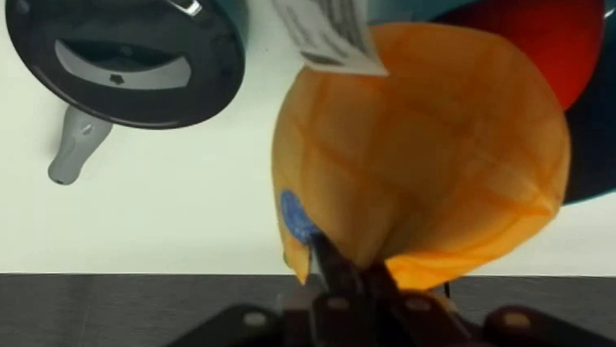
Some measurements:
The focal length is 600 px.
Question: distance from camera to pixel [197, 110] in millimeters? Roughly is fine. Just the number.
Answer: 301

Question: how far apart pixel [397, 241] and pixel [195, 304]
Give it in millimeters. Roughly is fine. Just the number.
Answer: 1039

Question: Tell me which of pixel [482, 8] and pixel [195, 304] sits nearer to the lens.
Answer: pixel [482, 8]

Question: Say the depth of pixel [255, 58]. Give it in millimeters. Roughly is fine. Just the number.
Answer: 315

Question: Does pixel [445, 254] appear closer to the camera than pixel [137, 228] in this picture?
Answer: yes

